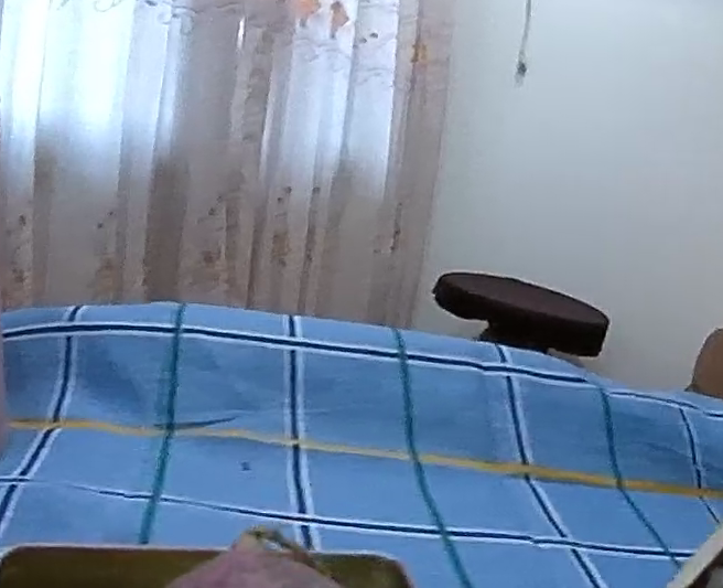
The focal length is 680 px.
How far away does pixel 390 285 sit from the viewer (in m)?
2.504

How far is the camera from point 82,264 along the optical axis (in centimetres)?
121.9

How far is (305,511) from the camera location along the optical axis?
346 mm

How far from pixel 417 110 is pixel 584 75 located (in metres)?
0.707

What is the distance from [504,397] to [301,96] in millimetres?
1439

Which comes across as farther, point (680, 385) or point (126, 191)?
point (680, 385)

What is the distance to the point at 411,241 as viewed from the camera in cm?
258.1

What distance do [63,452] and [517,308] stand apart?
74.57 inches

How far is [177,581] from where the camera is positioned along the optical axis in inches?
4.10

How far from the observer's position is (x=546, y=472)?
1.436 ft

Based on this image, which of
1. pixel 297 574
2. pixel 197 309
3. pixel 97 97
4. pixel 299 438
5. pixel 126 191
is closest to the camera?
pixel 297 574

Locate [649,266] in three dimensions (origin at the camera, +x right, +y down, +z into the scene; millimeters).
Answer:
(1124, -166, 2487)

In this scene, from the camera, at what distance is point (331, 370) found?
0.455 m

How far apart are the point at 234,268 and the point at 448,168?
137.9cm

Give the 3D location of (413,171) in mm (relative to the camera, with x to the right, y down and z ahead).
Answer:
(202, -465, 2511)

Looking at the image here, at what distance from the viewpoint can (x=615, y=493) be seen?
43.7cm

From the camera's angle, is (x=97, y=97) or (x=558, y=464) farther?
(x=97, y=97)

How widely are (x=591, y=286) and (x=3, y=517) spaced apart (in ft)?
8.349

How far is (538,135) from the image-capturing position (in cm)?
259.1

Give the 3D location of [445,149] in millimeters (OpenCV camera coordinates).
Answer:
(348, -595, 2694)

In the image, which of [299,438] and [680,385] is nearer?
[299,438]

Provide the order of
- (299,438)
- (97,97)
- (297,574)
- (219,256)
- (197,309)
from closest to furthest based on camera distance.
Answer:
(297,574) < (299,438) < (197,309) < (97,97) < (219,256)
